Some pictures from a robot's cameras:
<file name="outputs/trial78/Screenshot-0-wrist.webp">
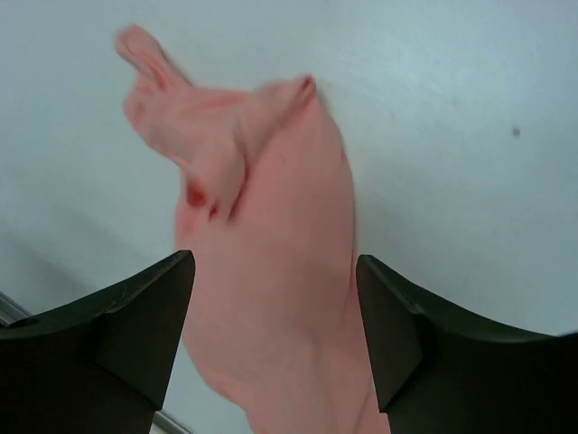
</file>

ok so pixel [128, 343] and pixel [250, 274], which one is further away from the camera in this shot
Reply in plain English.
Between pixel [128, 343] and pixel [250, 274], the one lying at greater depth is pixel [250, 274].
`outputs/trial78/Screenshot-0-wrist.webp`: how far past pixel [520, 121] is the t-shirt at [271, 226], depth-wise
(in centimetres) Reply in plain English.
The difference in camera distance, the t-shirt at [271, 226] minus pixel [520, 121], is 7.6cm.
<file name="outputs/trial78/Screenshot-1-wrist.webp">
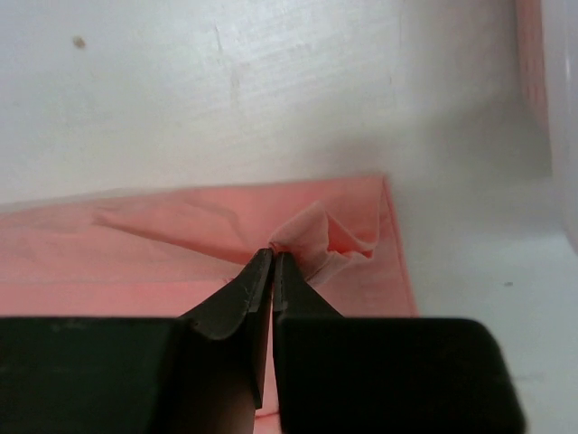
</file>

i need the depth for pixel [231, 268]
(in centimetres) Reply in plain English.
The distance between the lens and pixel [231, 268] is 20.4cm.
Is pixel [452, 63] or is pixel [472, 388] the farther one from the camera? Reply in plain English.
Looking at pixel [452, 63] and pixel [472, 388], the one further back is pixel [452, 63].
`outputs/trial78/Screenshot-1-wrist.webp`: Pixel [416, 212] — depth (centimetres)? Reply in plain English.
Along the camera's viewing axis, pixel [416, 212] is 19.0cm out.
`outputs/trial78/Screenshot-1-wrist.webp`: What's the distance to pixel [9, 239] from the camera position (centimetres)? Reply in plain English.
The range from the camera to pixel [9, 239] is 22.5cm.
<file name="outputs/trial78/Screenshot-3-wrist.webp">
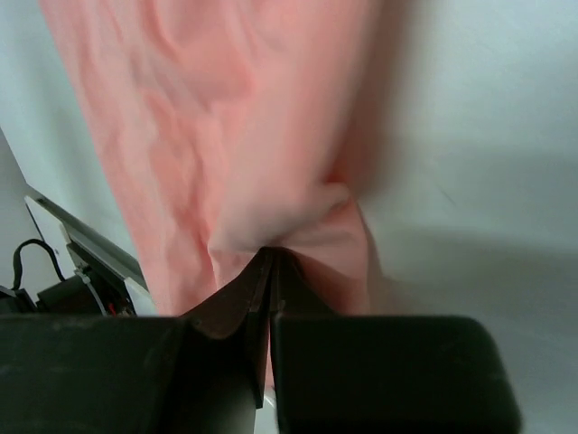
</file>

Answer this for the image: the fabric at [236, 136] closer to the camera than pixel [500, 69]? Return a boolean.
false
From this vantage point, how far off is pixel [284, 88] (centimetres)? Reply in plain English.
The camera sees pixel [284, 88] at a depth of 10.5cm.
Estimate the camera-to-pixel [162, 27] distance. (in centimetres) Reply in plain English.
Seen from the camera, pixel [162, 27] lies at a depth of 13.8cm.
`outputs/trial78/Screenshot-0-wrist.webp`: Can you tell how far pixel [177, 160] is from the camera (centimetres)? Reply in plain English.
Looking through the camera, pixel [177, 160] is about 40.4cm away.
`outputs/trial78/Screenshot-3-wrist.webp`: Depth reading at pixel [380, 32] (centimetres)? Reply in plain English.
The estimated depth of pixel [380, 32] from the camera is 8.6cm.
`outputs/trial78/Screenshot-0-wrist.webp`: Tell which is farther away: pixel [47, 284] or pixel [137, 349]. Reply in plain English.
Comparing how far pixel [47, 284] and pixel [137, 349] are from the camera, the farther is pixel [47, 284].
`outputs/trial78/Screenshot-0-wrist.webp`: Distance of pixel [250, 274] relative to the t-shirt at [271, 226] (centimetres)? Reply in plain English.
The distance of the t-shirt at [271, 226] from pixel [250, 274] is about 6.0cm.
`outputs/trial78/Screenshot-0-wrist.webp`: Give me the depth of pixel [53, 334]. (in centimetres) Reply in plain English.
Looking through the camera, pixel [53, 334] is about 6.3cm away.
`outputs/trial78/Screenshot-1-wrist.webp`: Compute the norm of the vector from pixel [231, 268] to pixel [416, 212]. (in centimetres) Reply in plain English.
The distance from pixel [231, 268] to pixel [416, 212] is 10.8cm.
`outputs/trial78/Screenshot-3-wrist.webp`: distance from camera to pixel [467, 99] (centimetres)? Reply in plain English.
Along the camera's viewing axis, pixel [467, 99] is 7.8cm out.
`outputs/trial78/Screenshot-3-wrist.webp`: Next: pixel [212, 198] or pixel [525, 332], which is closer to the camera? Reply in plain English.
Of pixel [525, 332] and pixel [212, 198], the one nearer the lens is pixel [525, 332].
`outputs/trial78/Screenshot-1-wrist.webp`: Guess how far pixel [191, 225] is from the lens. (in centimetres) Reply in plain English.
Pixel [191, 225] is at a depth of 20.5cm.
